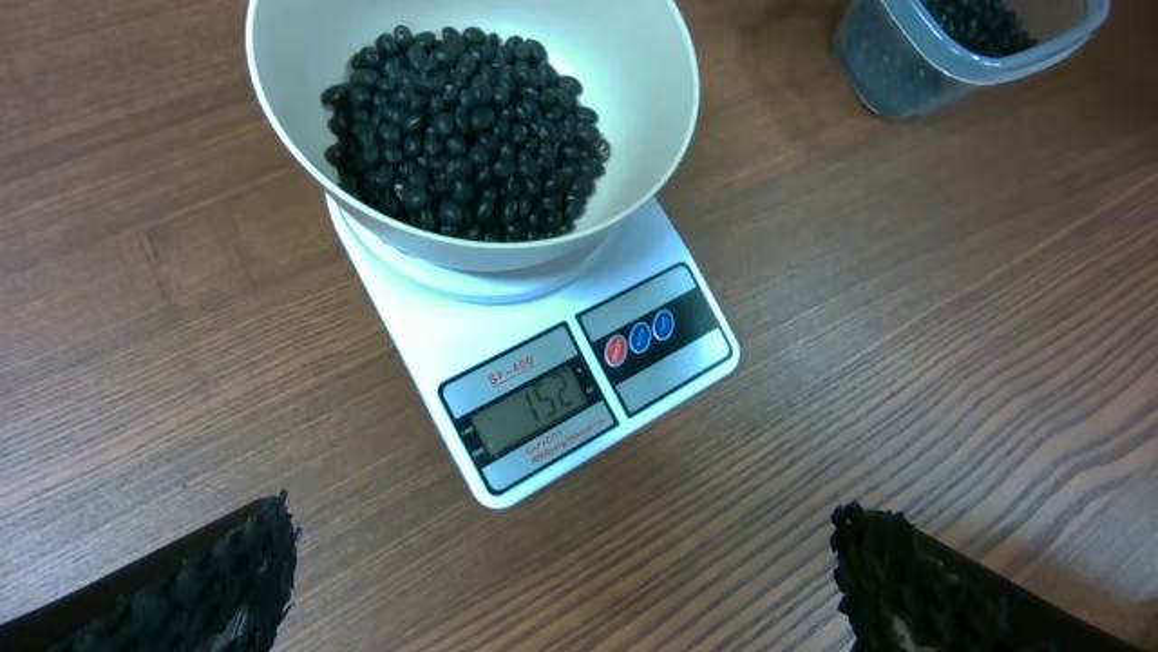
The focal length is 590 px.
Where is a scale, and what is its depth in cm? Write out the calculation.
Location: (556, 350)
Edge pixels: (403, 360), (667, 219)
Span in the image = sqrt((667 - 403)^2 + (360 - 219)^2) = 299 px
True span: about 14.9 cm
Depth = focal length * true span / span in the image = 590 * 14.9 / 299 = 29.4 cm
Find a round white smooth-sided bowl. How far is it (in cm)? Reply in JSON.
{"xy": [617, 42], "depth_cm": 27.7}
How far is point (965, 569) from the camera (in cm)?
7.2
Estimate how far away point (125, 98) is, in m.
0.29
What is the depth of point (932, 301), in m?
0.36
